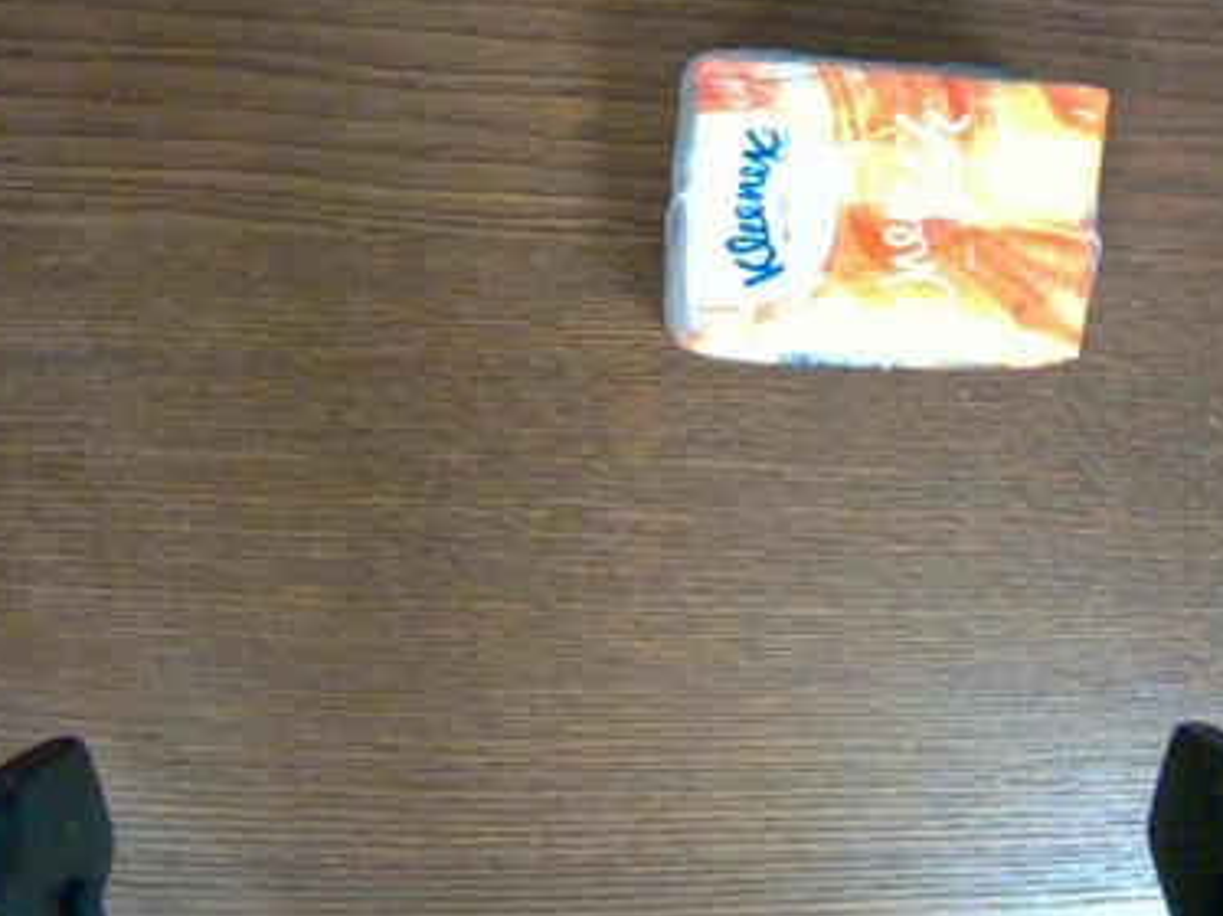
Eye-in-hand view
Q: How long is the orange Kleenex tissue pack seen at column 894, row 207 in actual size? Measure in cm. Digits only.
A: 7.7
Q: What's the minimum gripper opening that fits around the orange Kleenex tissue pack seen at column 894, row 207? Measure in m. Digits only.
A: 0.052
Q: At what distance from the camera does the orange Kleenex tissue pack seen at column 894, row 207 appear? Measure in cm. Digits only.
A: 18.8
